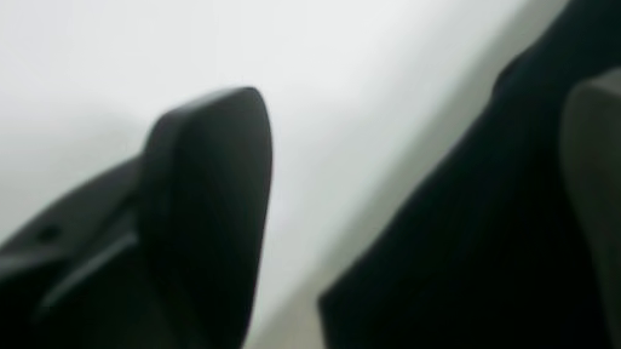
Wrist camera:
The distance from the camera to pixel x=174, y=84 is 7.3 in.
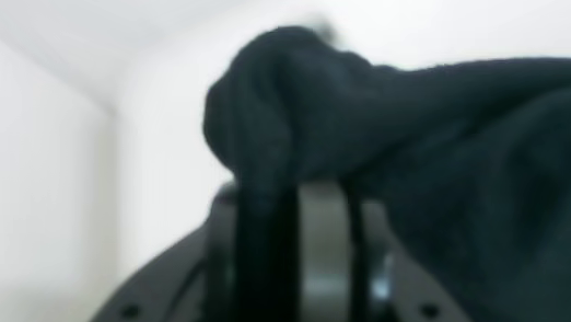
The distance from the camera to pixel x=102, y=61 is 27.3 in.
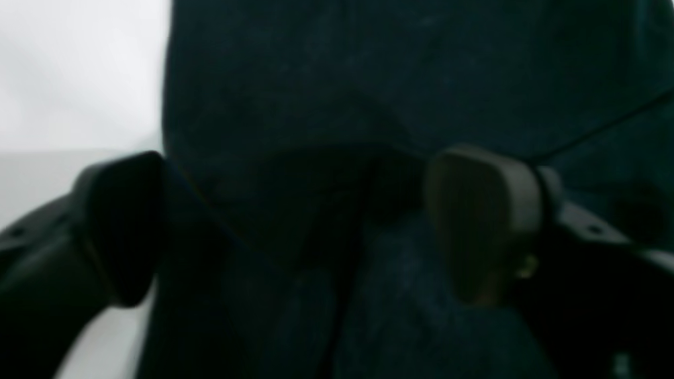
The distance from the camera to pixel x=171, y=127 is 4.2 in.
